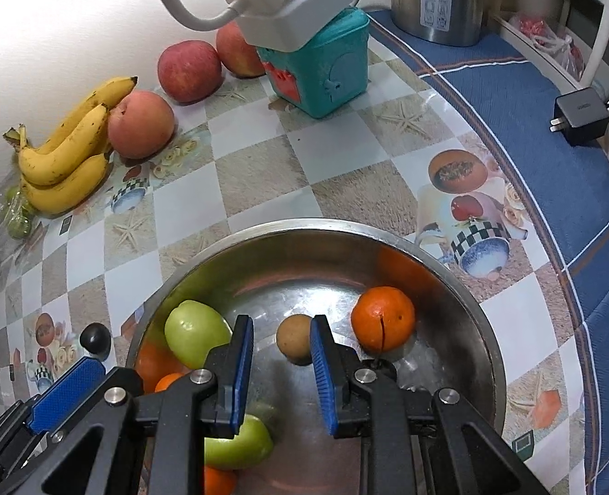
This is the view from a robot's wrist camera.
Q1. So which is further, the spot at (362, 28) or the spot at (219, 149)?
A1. I think the spot at (219, 149).

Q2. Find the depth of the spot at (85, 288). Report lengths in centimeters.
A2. 21.3 cm, roughly.

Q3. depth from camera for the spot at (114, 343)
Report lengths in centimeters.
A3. 19.1 cm.

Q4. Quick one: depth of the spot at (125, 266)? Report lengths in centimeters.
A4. 21.2 cm, roughly.

